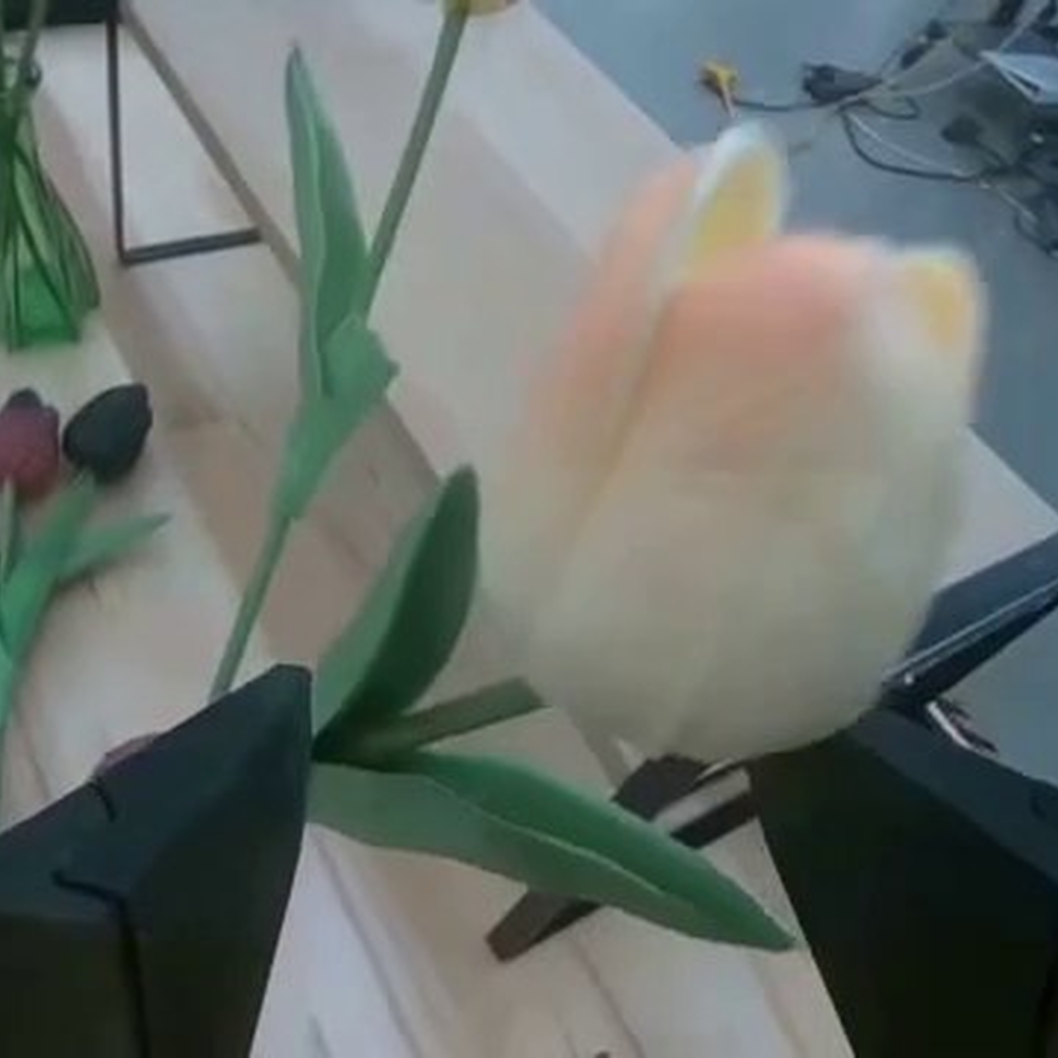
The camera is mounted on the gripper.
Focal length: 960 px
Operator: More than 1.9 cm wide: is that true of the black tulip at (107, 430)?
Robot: yes
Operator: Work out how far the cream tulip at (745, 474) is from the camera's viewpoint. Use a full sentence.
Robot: Looking through the camera, the cream tulip at (745, 474) is about 7.1 cm away.
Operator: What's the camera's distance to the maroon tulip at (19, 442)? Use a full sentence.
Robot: The distance between the camera and the maroon tulip at (19, 442) comes out to 40.0 cm.
